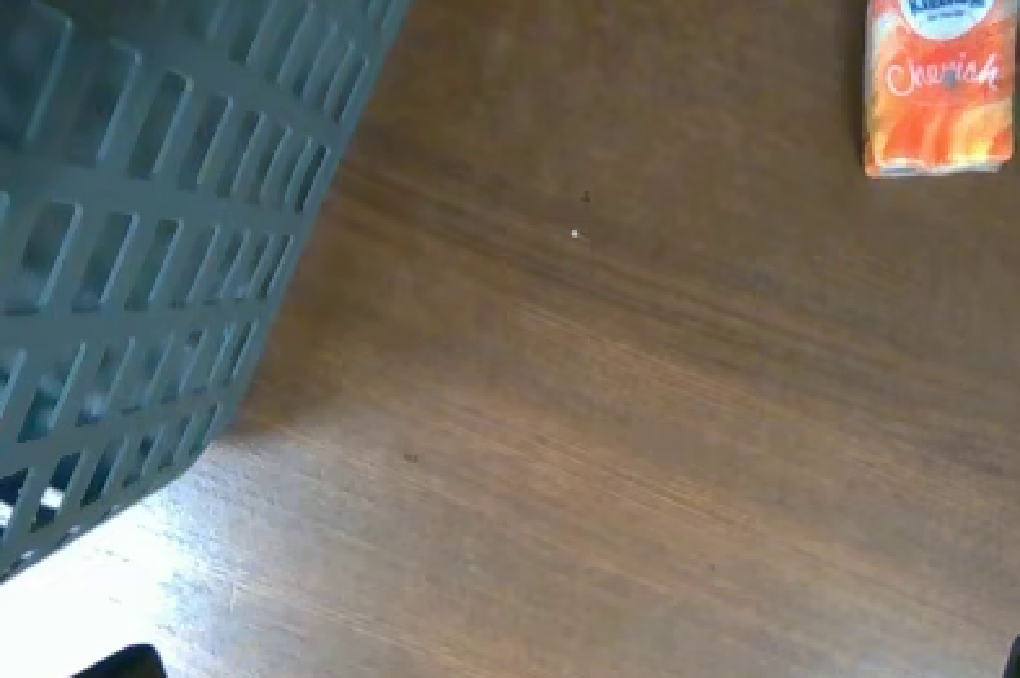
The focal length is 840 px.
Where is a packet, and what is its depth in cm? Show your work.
Position in the image: (943, 11)
Opposite edges: (868, 67), (1013, 67)
Size in pixels = 1013 − 868 = 145 px
True size ≈ 5.3 cm
Depth = focal length × true size ÷ size in pixels = 840 × 5.3 ÷ 145 = 30.7 cm
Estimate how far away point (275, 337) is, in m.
0.378
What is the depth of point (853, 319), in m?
0.353
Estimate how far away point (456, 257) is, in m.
0.366
